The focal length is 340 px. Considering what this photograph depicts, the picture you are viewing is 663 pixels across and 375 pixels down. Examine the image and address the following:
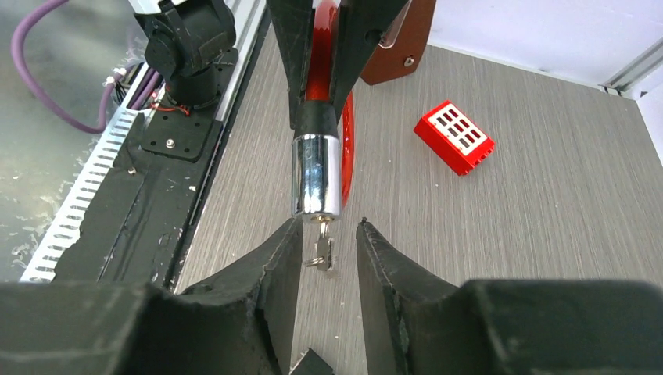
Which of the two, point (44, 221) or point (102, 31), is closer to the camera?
point (44, 221)

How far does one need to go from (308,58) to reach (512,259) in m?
0.399

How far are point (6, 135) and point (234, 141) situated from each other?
0.250 metres

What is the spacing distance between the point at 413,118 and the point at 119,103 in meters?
0.407

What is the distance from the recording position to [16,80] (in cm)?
41.5

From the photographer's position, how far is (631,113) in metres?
0.630

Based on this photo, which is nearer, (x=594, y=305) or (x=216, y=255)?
(x=594, y=305)

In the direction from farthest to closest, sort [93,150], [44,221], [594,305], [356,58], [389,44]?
1. [389,44]
2. [93,150]
3. [44,221]
4. [356,58]
5. [594,305]

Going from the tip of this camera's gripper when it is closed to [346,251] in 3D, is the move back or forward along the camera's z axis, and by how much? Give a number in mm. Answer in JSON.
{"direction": "forward", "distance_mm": 249}

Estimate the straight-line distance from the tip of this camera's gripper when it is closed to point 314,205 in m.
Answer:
0.012

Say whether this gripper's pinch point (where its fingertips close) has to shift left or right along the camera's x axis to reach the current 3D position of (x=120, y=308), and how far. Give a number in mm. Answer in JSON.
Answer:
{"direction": "left", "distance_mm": 18}

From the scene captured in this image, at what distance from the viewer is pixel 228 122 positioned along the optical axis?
1.473 ft

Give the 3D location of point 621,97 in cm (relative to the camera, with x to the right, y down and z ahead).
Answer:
(55.6, -17.7, 64.7)

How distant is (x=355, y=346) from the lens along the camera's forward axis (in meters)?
0.352

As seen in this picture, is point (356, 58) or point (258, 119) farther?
point (258, 119)

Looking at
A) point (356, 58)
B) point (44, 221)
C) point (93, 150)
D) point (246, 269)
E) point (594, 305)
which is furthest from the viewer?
point (93, 150)

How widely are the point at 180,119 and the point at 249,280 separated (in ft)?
1.318

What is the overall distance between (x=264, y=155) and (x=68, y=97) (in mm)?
253

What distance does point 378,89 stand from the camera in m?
0.531

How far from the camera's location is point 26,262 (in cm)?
32.8

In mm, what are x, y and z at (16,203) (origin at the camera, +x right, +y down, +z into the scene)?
(-331, 16, 349)

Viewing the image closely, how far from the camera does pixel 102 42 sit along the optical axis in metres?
0.469

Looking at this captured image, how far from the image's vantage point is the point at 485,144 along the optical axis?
475 millimetres

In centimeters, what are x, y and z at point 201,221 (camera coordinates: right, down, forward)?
(-15.0, 3.7, 38.3)

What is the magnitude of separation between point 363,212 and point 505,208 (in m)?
0.208

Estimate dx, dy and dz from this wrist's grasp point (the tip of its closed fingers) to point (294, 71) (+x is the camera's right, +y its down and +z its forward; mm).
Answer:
(-16, -75, 19)

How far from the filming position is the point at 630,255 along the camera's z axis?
477 mm
